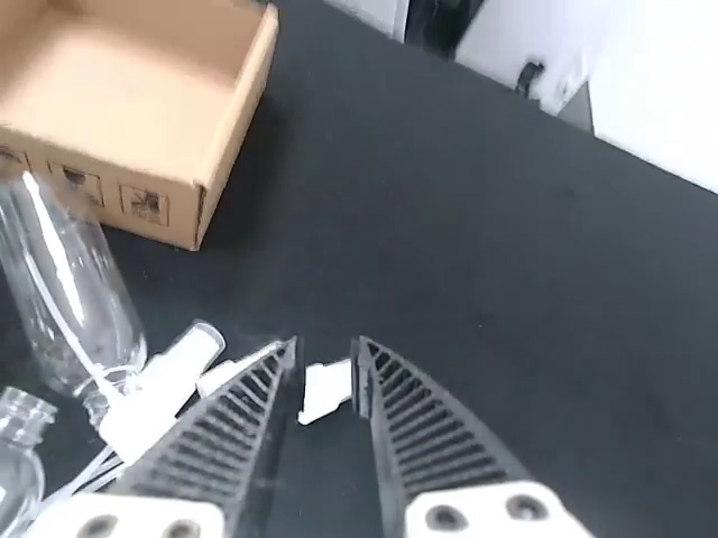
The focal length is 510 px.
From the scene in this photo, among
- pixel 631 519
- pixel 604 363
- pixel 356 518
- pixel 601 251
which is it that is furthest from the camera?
pixel 601 251

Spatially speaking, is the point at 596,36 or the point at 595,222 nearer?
the point at 595,222

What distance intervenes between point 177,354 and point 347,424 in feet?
0.270

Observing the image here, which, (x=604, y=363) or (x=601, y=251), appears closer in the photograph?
(x=604, y=363)

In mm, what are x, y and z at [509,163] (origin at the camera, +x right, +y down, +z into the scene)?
(115, -73, 372)

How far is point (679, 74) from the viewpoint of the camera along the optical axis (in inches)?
33.08

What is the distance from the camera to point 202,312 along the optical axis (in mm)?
243

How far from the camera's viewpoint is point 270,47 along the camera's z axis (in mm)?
308

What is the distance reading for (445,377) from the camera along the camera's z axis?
0.264 meters

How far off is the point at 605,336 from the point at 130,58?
1.112 ft

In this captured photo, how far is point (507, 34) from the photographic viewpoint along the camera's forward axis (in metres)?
1.189

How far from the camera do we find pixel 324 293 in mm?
268

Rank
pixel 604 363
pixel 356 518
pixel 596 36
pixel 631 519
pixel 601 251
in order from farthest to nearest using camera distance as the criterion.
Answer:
pixel 596 36 > pixel 601 251 > pixel 604 363 > pixel 631 519 > pixel 356 518

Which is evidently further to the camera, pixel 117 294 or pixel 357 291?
pixel 357 291

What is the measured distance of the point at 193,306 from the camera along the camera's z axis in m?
0.244

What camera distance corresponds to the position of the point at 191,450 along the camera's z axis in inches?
3.53

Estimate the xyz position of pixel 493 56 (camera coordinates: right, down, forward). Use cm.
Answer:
(33.9, -49.6, 122.9)

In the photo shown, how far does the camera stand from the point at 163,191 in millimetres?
227

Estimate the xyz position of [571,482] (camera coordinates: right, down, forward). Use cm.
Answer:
(10.9, 10.9, 25.4)

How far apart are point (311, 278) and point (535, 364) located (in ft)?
0.439

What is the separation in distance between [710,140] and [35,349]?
89.3 cm

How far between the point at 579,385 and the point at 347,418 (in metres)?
0.138

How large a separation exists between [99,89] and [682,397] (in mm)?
389
